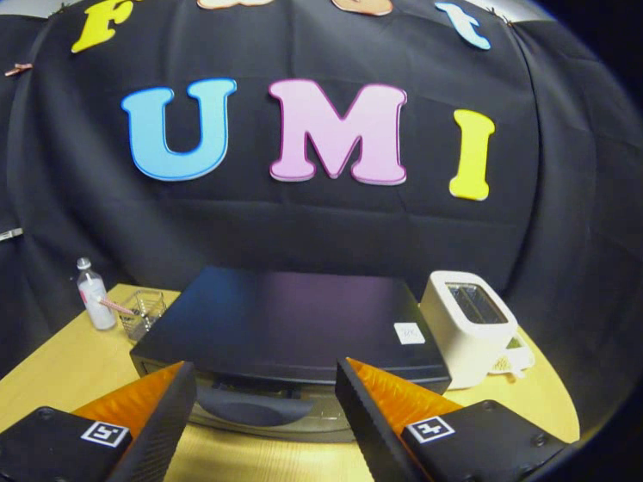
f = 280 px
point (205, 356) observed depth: 23 cm
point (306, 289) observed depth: 37 cm
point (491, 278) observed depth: 96 cm
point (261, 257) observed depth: 78 cm
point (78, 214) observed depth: 61 cm
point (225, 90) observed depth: 62 cm
